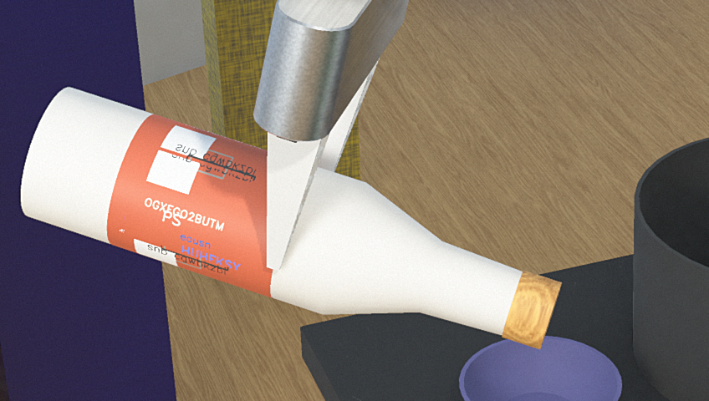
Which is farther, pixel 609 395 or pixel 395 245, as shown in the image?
pixel 609 395

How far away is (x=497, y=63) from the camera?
3784 mm

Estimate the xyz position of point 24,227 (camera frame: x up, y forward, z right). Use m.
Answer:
(-0.031, 2.206, -0.382)

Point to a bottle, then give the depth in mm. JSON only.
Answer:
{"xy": [223, 222], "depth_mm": 798}

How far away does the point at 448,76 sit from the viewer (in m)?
3.742

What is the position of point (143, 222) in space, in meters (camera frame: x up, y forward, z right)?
(-0.009, 0.807, -0.089)

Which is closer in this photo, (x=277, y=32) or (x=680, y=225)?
(x=277, y=32)

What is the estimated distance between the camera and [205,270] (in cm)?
81.5

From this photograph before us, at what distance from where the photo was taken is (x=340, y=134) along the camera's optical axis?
83.1 cm

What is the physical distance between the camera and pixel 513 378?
125.9 centimetres

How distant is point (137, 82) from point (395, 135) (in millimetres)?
1418

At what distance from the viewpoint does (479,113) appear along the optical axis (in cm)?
360.6

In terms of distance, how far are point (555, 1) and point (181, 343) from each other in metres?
1.405

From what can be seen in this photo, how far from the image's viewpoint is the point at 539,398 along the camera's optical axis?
4.104 ft

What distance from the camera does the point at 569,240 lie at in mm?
3205

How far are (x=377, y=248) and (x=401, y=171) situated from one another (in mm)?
2632

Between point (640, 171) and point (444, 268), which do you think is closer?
point (444, 268)

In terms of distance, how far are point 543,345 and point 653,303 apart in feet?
0.261
